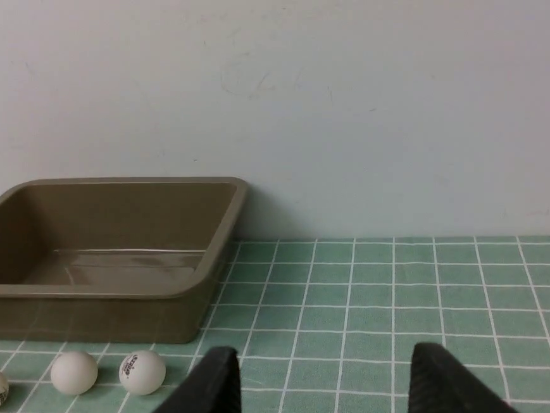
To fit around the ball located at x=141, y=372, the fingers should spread 4.0 centimetres.
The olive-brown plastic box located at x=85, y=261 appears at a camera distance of 73.5 centimetres.
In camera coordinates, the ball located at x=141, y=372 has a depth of 51.2 centimetres.
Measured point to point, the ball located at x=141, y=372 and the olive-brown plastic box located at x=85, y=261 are 27.6 centimetres apart.
